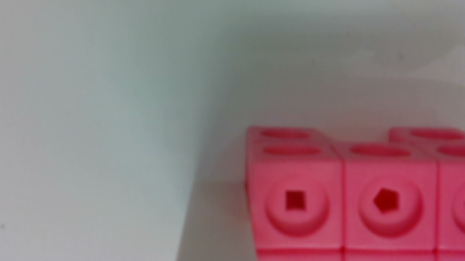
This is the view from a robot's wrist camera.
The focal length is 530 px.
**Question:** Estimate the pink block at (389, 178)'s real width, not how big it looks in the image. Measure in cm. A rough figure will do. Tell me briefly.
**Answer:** The physical width of the pink block at (389, 178) comes out to 2 cm.

